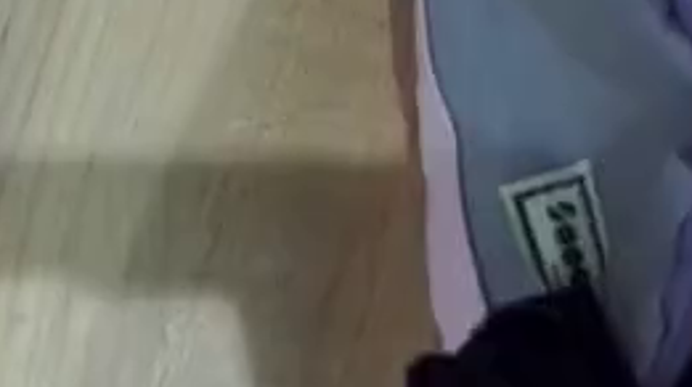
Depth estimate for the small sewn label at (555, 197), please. About 187 mm.
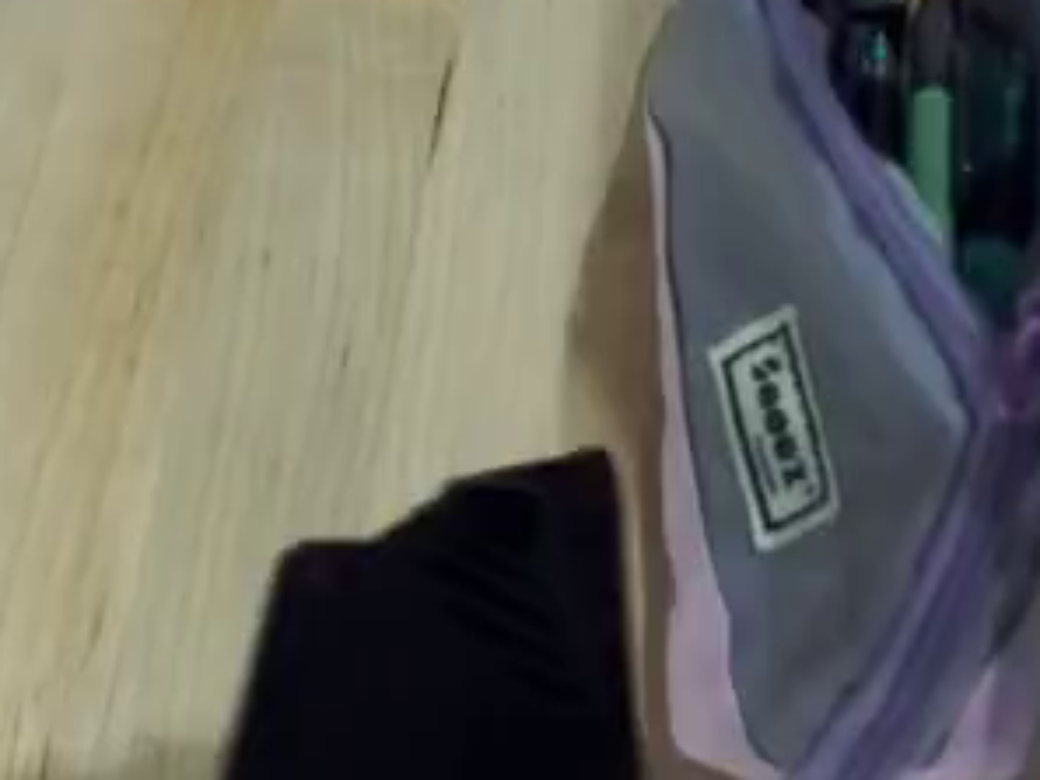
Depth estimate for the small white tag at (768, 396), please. About 214 mm.
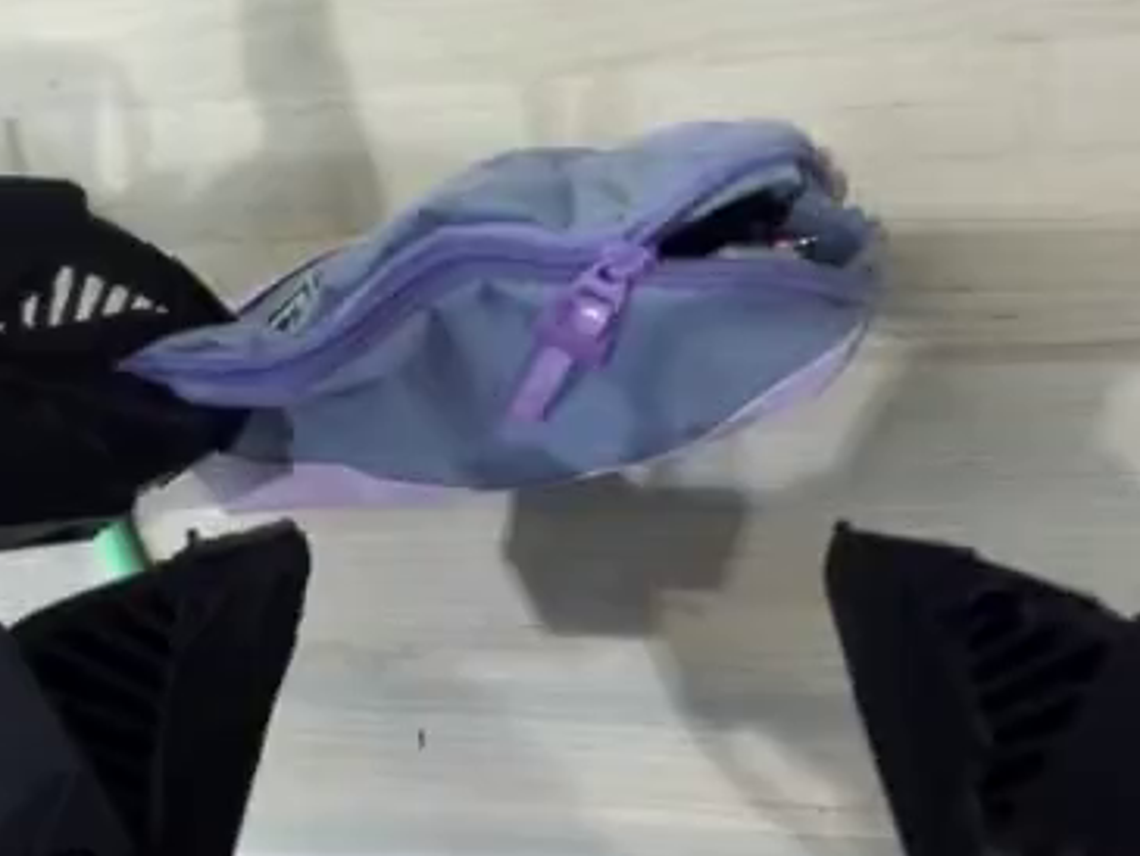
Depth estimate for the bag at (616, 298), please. About 271 mm.
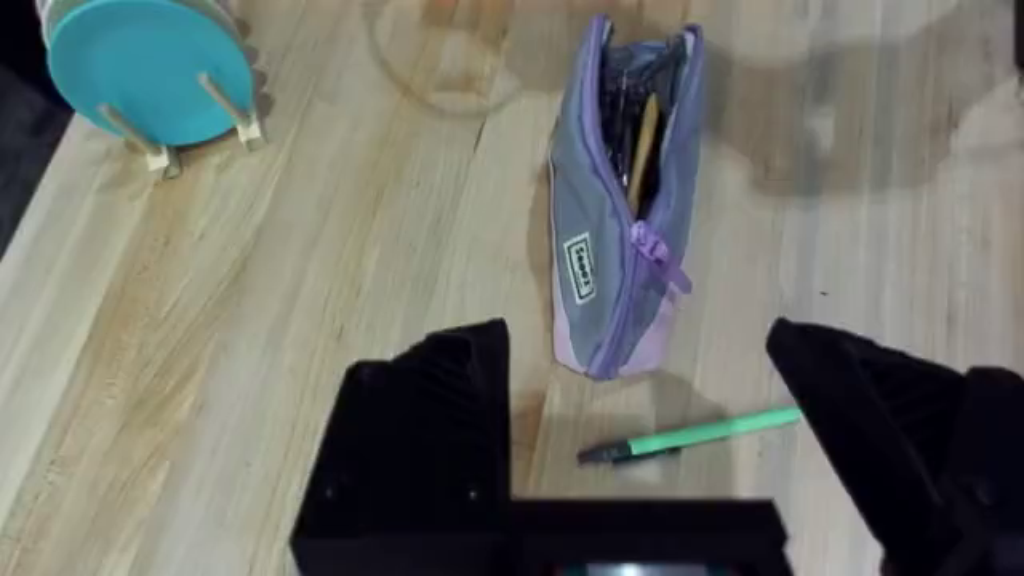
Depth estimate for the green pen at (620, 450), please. About 363 mm.
